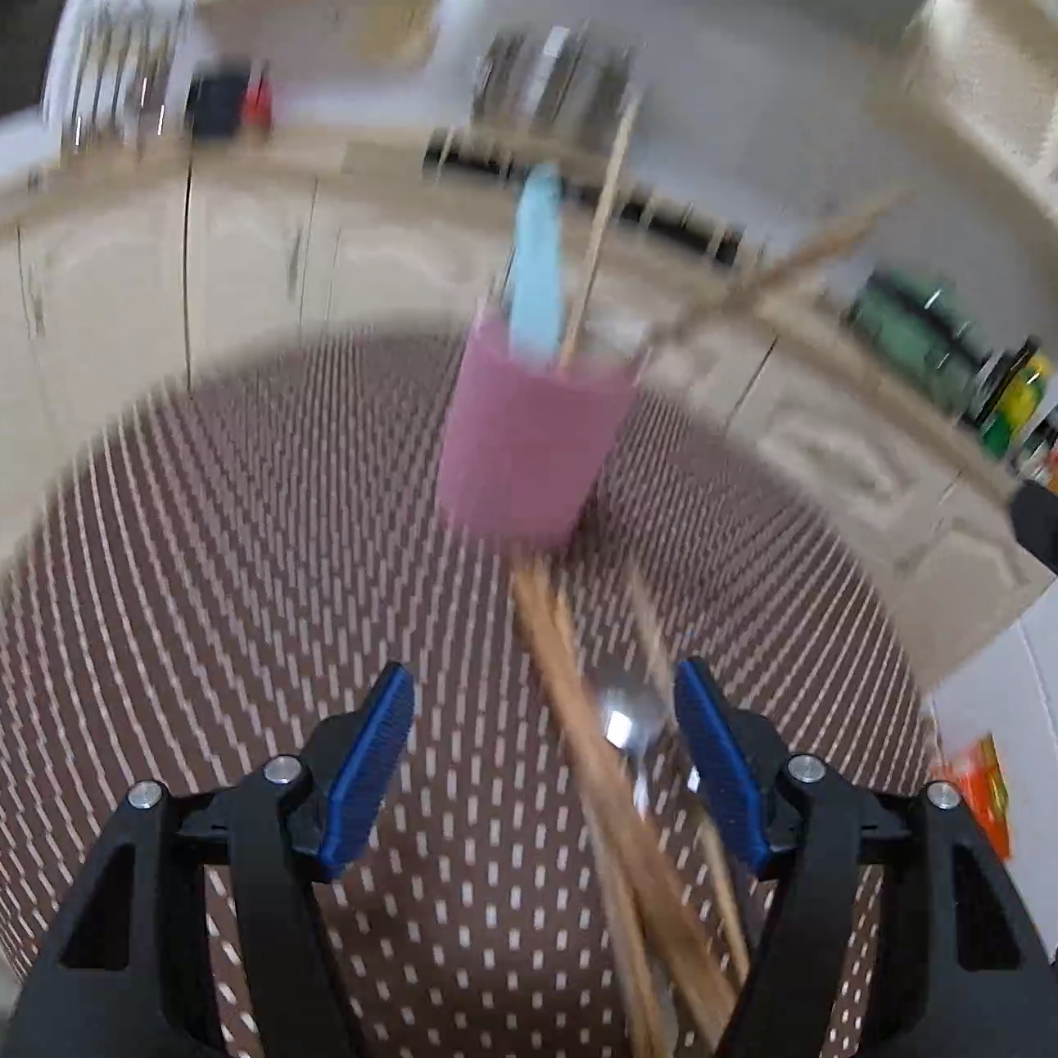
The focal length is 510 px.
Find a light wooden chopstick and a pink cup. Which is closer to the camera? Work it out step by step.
Light wooden chopstick: pixel (675, 933), depth ≈ 14.5 cm
Pink cup: pixel (530, 438), depth ≈ 21.2 cm
Compare the depths: 14.5 < 21.2
Closer: light wooden chopstick
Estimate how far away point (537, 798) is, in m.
0.179
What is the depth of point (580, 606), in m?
0.252
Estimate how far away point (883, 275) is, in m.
0.735
